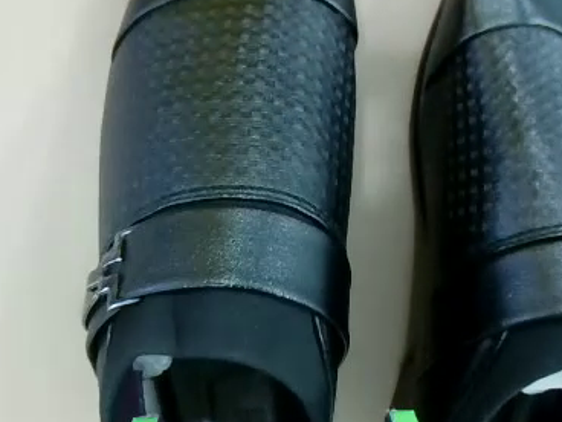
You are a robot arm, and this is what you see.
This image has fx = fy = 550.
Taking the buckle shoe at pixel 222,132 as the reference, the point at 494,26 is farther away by 2.8 cm.
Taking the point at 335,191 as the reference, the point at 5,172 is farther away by 5.4 cm.
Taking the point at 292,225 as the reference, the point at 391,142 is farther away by 8.1 cm.
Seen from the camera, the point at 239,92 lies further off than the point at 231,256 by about 2.4 cm.
